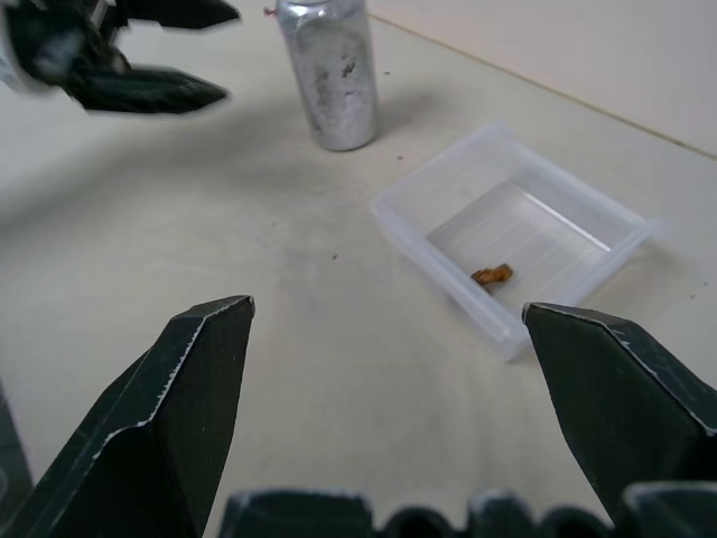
Prompt: I want to know how far the spot at pixel (417, 191) is from the camera.
Response: 279 mm

Prompt: Guess how far the spot at pixel (104, 413) is from the lens.
Response: 60 mm

Prompt: If I drew a straight line from the spot at pixel (282, 25) to the spot at pixel (417, 191), how long would it be?
Response: 129 mm

Prompt: Can you tell if the spot at pixel (282, 25) is more than 500 mm away from the camera? Write 1 for yes and 0 for no.
Response: 0

Prompt: Q: distance between the spot at pixel (492, 288) and the spot at pixel (104, 413)?
Response: 203 mm

Prompt: The spot at pixel (538, 291) is how far from the camera?
Response: 227 mm

Prompt: closer to camera: the spot at pixel (492, 288) or the spot at pixel (108, 276)?
Response: the spot at pixel (492, 288)

Prompt: What depth does the camera see the spot at pixel (365, 160) at?
Response: 309 mm

